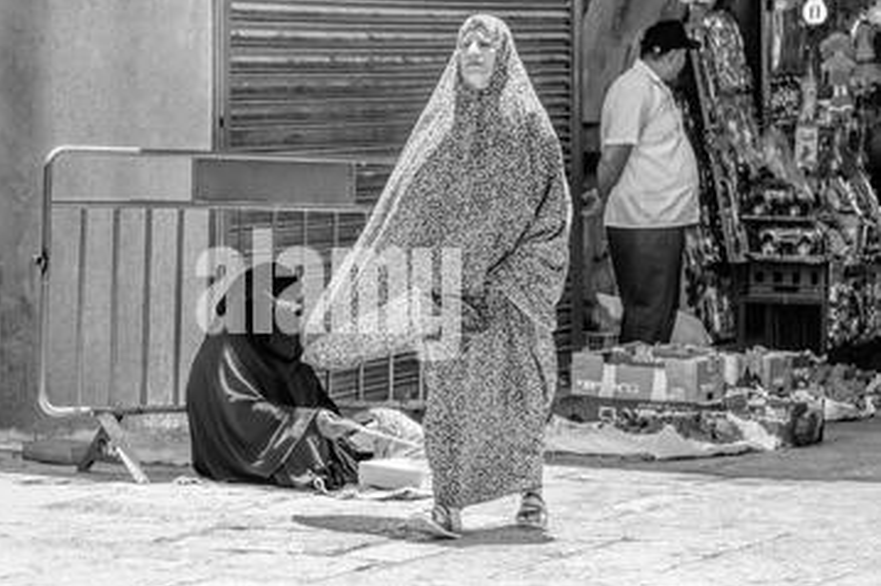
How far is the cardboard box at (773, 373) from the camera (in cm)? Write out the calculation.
Opposite edges: (745, 364), (809, 364)
True span ≈ 27.6 cm
Span in the image = 809 − 745 = 64 px
Focal length ≈ 2880 px
Distance from the camera = focal length × true span / span in the image = 2880 × 27.6 / 64 = 1242.0 cm
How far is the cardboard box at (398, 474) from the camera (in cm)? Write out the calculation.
Opposite edges: (358, 475), (429, 472)
True span ≈ 25.9 cm
Span in the image = √((429 − 358)² + (475 − 472)²) = 71 px
Distance from the camera = focal length × true span / span in the image = 2880 × 25.9 / 71 = 1050.6 cm
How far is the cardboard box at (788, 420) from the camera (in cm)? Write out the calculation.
Opposite edges: (753, 414), (825, 414)
True span ≈ 30.0 cm
Span in the image = 825 − 753 = 72 px
Distance from the camera = focal length × true span / span in the image = 2880 × 30.0 / 72 = 1200.0 cm
